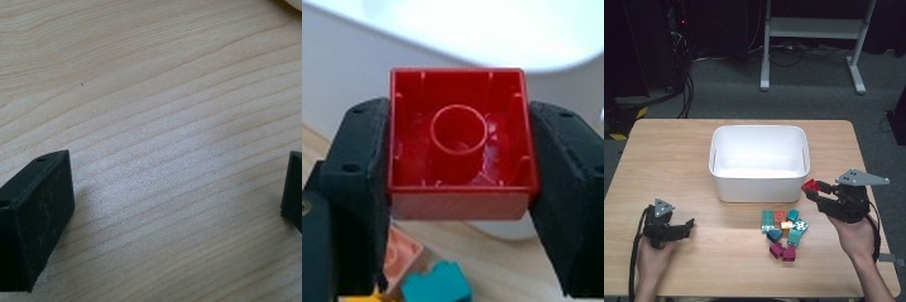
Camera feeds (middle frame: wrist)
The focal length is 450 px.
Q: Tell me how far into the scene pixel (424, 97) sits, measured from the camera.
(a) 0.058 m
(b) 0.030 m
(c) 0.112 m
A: (c) 0.112 m
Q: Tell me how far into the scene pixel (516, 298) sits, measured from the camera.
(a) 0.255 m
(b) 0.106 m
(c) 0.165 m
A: (a) 0.255 m
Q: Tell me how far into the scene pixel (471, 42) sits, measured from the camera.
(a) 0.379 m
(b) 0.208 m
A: (a) 0.379 m
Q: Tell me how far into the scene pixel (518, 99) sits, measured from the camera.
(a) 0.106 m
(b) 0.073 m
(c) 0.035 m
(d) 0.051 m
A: (a) 0.106 m
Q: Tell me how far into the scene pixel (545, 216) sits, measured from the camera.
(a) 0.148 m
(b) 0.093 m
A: (b) 0.093 m
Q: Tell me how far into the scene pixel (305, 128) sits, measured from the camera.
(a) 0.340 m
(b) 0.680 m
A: (a) 0.340 m
